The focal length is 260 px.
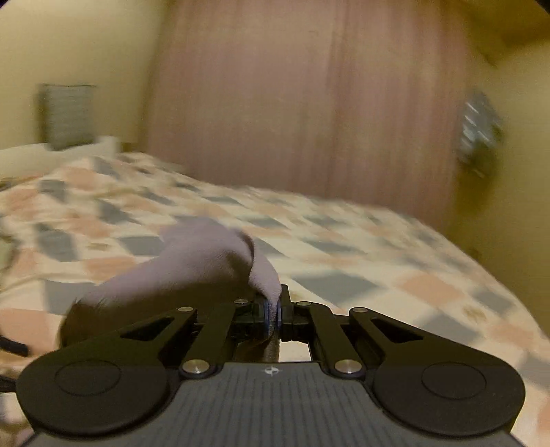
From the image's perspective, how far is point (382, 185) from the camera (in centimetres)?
186.8

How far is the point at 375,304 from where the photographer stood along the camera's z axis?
49.3cm

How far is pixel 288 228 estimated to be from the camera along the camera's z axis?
2.917 ft

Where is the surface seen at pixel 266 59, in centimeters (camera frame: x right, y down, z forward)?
(-6.3, -132.6, 162.4)

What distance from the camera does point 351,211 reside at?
3.938 ft

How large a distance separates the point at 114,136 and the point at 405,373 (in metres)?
2.05

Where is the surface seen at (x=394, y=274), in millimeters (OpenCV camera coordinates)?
(296, 103, 578)

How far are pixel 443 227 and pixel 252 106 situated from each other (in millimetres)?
1882

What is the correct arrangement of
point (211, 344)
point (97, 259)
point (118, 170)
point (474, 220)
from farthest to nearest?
point (474, 220), point (118, 170), point (97, 259), point (211, 344)

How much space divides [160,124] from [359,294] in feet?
6.79

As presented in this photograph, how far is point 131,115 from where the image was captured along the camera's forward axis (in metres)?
1.65

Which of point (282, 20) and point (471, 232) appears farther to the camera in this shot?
point (471, 232)

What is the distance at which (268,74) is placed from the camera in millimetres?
1670

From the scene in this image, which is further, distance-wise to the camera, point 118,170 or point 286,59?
point 286,59

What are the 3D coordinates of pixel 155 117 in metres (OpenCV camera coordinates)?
(-1.020, -0.987, 1.851)

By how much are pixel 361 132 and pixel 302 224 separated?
47.56 inches

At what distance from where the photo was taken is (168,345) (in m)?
0.07

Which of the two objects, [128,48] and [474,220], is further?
[474,220]

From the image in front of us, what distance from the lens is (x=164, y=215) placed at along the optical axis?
79.8cm

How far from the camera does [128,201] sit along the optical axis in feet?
2.72

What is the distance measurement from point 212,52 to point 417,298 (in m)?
2.12

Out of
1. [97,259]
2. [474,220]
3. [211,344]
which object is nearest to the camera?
[211,344]

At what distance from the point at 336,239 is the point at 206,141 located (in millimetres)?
1502
